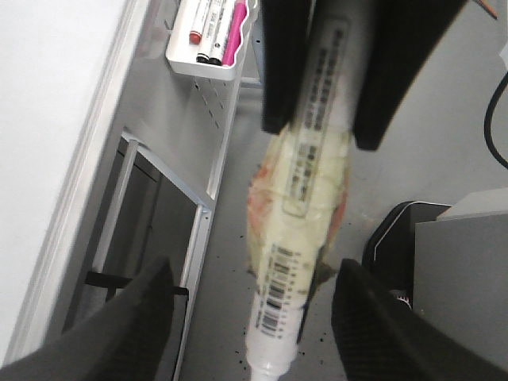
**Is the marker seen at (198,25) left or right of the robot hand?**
left

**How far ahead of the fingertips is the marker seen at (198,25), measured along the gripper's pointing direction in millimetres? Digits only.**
418

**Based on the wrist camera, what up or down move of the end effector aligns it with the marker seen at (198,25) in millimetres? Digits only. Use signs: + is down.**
-74

